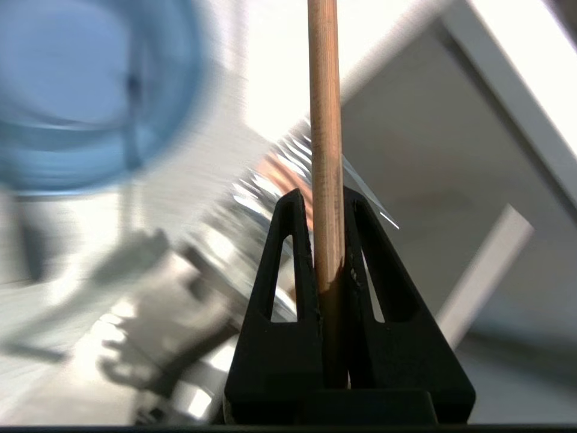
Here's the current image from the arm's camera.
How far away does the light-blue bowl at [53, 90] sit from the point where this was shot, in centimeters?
26.3
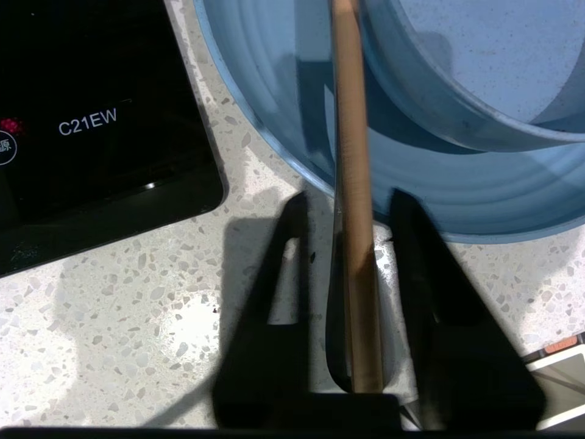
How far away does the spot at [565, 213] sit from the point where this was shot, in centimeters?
14.0
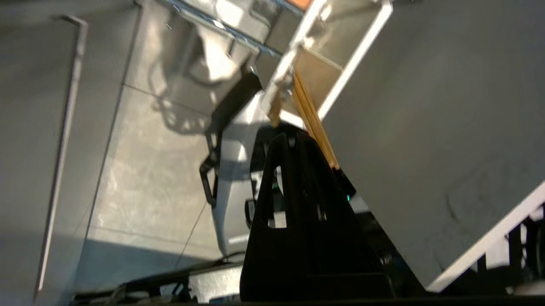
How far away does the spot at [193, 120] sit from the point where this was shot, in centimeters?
91.0
